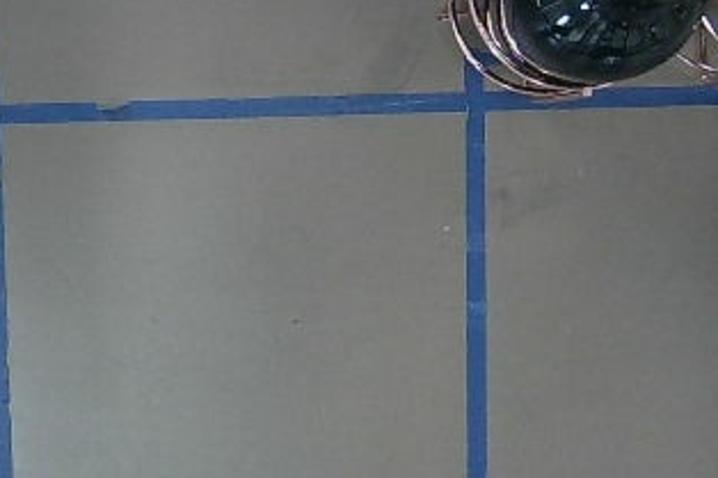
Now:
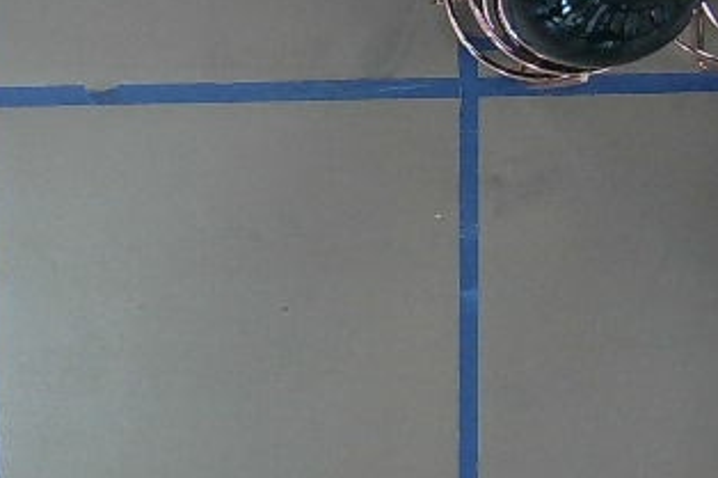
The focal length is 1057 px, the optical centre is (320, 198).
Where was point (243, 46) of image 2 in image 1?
[252, 63]
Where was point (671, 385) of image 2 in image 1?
[677, 395]
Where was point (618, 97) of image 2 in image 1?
[622, 110]
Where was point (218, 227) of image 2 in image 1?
[228, 241]
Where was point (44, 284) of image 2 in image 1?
[57, 298]
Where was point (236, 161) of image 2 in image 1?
[246, 175]
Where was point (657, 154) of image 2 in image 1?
[661, 166]
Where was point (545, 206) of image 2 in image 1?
[551, 219]
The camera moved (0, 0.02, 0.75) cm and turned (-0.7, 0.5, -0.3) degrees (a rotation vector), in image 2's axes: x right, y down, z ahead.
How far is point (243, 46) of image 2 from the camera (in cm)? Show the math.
In image 1: (252, 63)
Lens distortion: small
Corrected for the turn = (252, 63) rotated by (0.7, -0.5, 0.3) degrees = (243, 49)
Shift in y = 49 - 46 = 3 px, too small to triangulate
Depth by eye ~ 52.0 cm
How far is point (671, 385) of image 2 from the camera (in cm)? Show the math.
In image 1: (677, 395)
Lens distortion: small
Corrected for the turn = (677, 395) rotated by (0.7, -0.5, 0.3) degrees = (665, 383)
Shift in x = 665 - 671 = -6 px, too small to triangulate
Depth by eye ~ 53.4 cm
